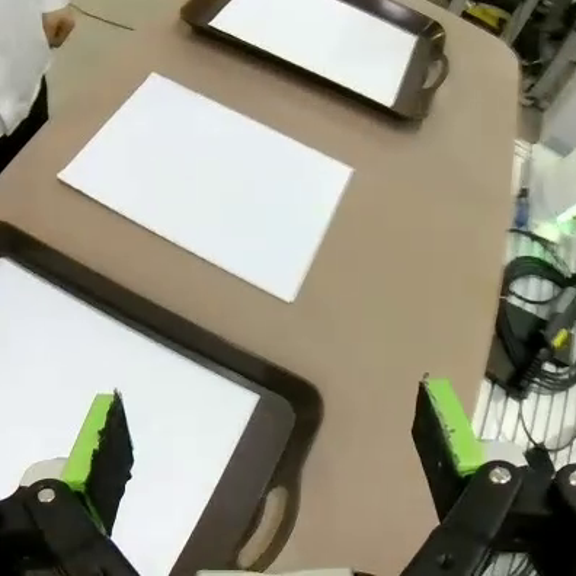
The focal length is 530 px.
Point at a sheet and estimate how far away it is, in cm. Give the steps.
Location: (210, 182)
Edges: (102, 127), (323, 237)
Apparent size = √((323 - 102)² + (237 - 127)²) = 247 px
True size ≈ 30.1 cm
Distance = focal length × true size / apparent size = 530 × 30.1 / 247 = 64.6 cm
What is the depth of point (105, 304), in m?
0.51
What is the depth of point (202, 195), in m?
0.60
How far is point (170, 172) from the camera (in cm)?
61.1
